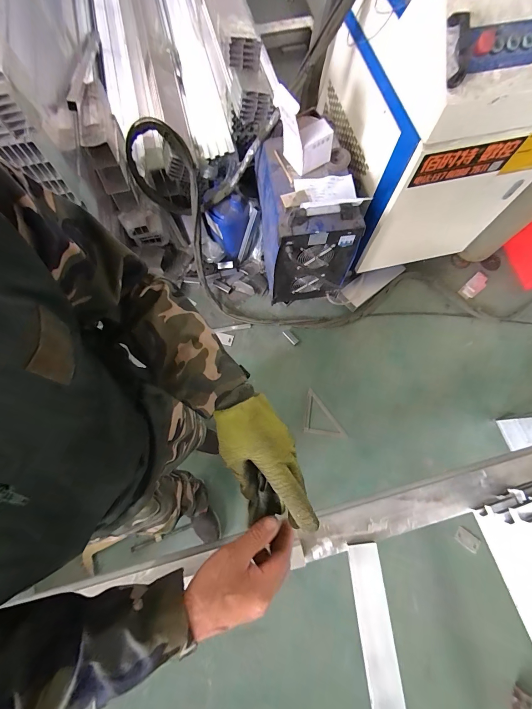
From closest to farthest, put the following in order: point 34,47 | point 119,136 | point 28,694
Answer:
point 28,694 → point 34,47 → point 119,136

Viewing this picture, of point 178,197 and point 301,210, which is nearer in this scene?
point 301,210

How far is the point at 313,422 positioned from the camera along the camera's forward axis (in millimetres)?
1349

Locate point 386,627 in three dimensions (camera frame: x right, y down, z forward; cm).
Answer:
(31.5, 71.5, 78.9)

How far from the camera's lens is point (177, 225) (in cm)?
151.7

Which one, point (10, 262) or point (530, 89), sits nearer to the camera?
point (10, 262)

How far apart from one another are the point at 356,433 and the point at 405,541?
1.415 feet

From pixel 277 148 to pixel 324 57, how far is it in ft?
1.663

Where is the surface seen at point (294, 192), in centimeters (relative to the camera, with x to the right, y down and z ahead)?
(9.7, -55.5, 103.3)

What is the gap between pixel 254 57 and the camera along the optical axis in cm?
94.6

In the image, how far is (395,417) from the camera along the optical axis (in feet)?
4.400

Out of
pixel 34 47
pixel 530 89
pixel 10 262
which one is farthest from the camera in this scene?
pixel 34 47

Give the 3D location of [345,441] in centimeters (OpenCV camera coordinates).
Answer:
(34.5, 37.8, 130.5)

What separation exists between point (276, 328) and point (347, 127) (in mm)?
865

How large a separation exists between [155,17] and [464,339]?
2151 mm

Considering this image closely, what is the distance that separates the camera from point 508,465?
90.8 cm

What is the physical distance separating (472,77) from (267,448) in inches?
38.49

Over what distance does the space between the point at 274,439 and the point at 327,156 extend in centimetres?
104.7

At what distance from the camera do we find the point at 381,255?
1.327m

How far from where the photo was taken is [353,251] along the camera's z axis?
112.3 centimetres

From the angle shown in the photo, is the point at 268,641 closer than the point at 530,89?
No

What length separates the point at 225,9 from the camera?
40.21 inches

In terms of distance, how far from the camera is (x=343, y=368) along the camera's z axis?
55.98 inches
